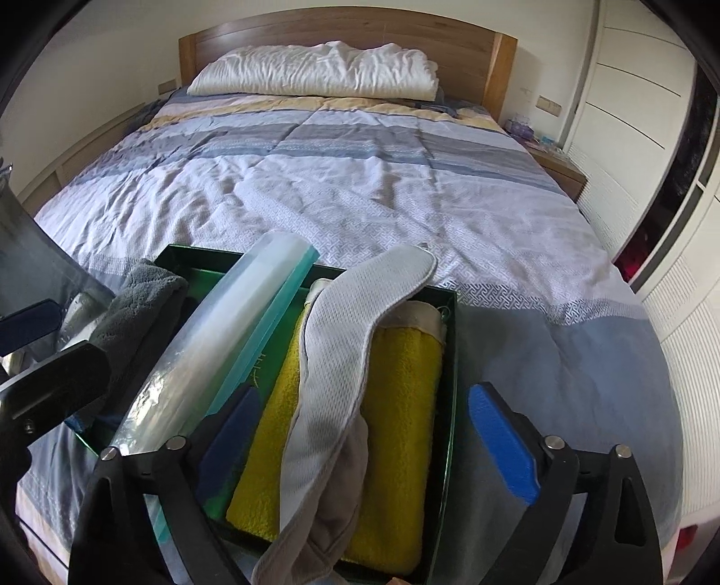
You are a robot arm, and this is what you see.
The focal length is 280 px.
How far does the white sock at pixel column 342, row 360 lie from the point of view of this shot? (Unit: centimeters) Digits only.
14.5
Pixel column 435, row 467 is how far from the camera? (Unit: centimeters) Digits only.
15.3
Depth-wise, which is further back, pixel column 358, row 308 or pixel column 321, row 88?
pixel column 321, row 88
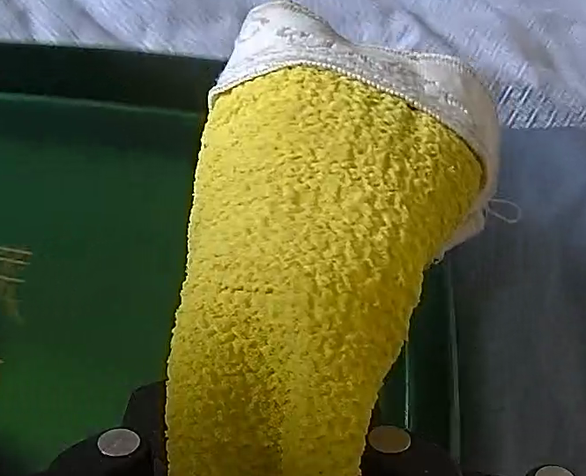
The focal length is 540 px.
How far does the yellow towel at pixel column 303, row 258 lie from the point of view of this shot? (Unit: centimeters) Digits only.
8.3
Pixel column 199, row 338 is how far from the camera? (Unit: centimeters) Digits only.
8.2
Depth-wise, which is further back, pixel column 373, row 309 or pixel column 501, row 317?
pixel column 501, row 317
